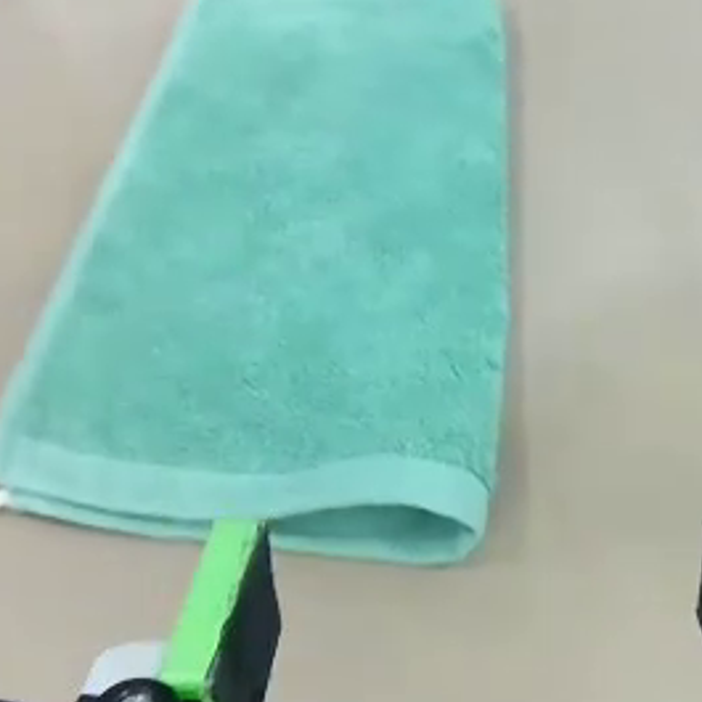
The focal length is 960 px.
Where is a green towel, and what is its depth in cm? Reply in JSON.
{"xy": [268, 340], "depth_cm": 35.9}
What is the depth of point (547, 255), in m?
0.413
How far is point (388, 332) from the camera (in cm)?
36.9
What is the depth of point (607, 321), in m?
0.392
